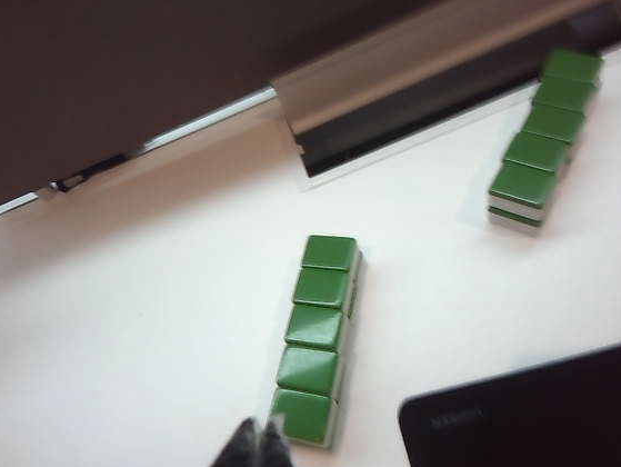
Give me the direct distance from point (428, 150) to point (593, 450). Report lengths in mm. Leave out the unit.
=> 293
Give me the direct distance from point (379, 277) to point (568, 355). Report lengths in mm. Leave out the unit.
=> 157
Give me the direct distance from point (4, 13) to point (618, 439). Report lengths in mm. Leave out the unit.
=> 574
